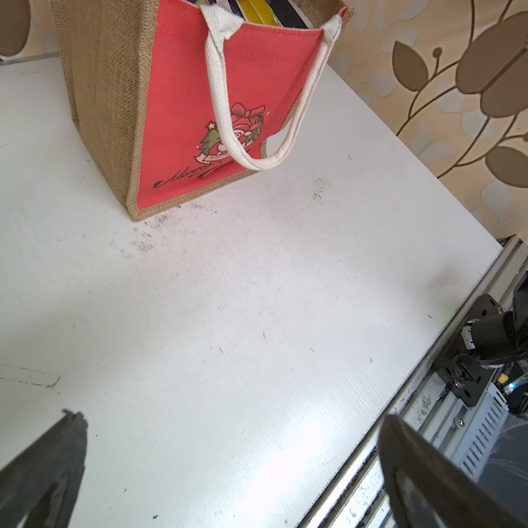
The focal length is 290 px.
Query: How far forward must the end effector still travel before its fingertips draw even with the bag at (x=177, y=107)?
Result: 257 millimetres
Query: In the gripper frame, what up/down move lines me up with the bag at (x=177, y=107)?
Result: up: 85 millimetres
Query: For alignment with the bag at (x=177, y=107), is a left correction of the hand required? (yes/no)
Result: yes
